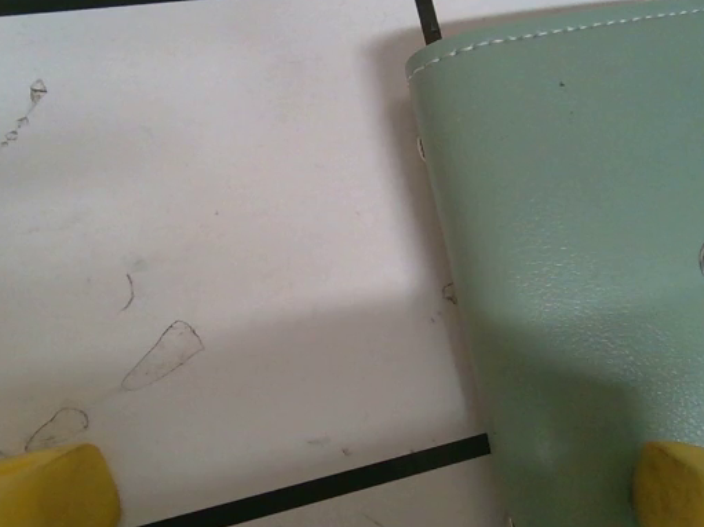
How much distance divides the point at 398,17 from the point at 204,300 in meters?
0.072

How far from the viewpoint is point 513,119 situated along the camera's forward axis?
9.6cm

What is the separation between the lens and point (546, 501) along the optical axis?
9.0 centimetres

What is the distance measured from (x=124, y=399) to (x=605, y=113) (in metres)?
0.100

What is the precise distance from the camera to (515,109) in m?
0.096

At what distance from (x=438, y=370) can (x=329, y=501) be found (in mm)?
31

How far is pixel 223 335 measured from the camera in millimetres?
100

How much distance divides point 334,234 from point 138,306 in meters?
0.038

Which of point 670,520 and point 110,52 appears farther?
point 110,52

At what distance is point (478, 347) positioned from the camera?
9.6 cm

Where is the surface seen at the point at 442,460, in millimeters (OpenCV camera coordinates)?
(17, 37, 102)

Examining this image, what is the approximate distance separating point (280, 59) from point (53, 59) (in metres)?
0.043

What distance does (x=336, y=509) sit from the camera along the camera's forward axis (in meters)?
0.098

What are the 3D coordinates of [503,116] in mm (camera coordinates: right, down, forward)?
(27, -26, 96)

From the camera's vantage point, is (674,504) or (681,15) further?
(681,15)

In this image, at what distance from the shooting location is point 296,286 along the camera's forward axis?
0.103 m

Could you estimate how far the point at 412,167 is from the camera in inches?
4.38

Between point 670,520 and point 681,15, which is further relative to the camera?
point 681,15

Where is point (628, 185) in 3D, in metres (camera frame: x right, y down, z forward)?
(0.050, -0.014, 0.097)

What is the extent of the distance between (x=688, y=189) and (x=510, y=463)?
6.0cm

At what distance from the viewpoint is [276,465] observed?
97mm
